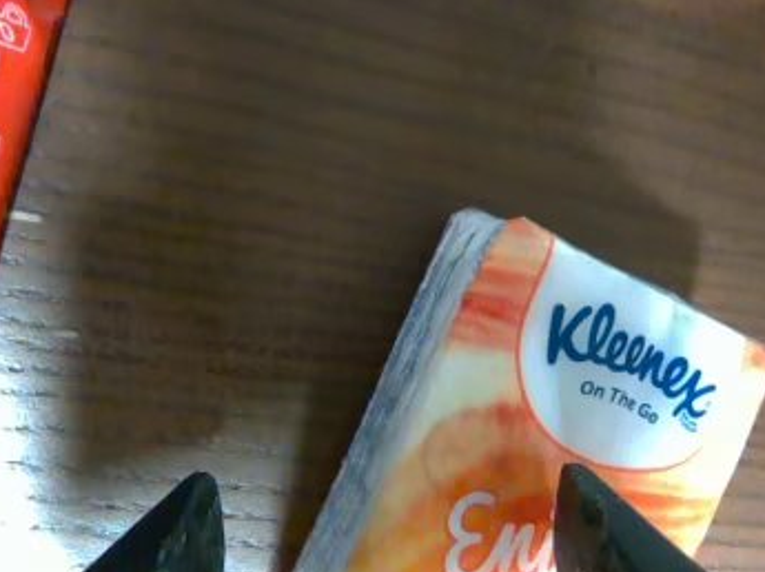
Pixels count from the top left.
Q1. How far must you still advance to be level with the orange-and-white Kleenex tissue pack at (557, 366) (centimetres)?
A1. 1

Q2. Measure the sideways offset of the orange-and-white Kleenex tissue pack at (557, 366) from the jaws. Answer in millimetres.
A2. 24 to the right

